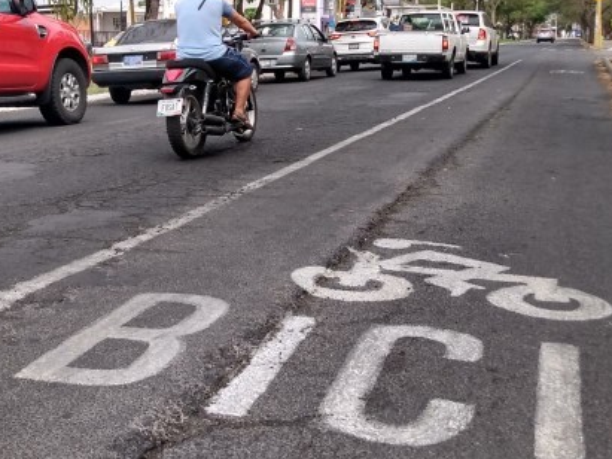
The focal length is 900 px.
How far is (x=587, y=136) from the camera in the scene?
39.3 ft

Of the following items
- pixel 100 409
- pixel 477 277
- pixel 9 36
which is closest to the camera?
pixel 100 409

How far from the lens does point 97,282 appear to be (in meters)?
4.64

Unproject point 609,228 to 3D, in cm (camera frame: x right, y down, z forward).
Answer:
(212, -1, 649)

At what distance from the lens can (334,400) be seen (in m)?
3.34

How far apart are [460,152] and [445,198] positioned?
280 cm

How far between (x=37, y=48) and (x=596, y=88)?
14606 millimetres

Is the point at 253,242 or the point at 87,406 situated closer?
the point at 87,406

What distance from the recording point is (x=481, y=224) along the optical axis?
6432mm

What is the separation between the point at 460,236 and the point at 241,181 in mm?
2352

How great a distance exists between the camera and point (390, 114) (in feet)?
46.7

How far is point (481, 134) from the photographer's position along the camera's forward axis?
1174 centimetres

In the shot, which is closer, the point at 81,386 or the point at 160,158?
the point at 81,386

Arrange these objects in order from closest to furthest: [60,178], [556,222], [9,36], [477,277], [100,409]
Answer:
[100,409] → [477,277] → [556,222] → [60,178] → [9,36]

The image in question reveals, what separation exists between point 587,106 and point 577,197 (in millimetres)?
9589

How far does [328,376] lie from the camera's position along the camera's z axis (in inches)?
140

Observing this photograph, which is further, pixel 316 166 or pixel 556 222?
pixel 316 166

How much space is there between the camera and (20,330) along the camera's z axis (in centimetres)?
392

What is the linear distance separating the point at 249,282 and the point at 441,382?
146cm

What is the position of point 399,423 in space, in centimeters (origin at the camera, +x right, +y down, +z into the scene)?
(32, 67, 318)

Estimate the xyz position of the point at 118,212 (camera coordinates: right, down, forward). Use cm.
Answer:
(-134, -12, 640)

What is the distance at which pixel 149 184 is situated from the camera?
24.8 ft

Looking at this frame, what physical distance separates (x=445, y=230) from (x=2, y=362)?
136 inches
